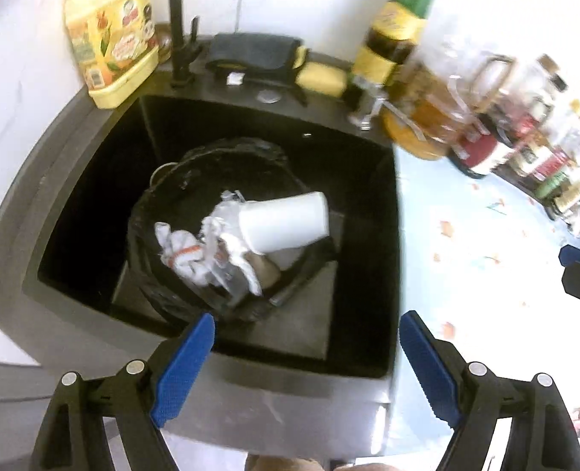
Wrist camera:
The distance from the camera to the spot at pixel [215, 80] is 0.352 metres.
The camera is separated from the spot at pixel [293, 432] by 0.186 metres.
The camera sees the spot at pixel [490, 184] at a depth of 0.373 metres.
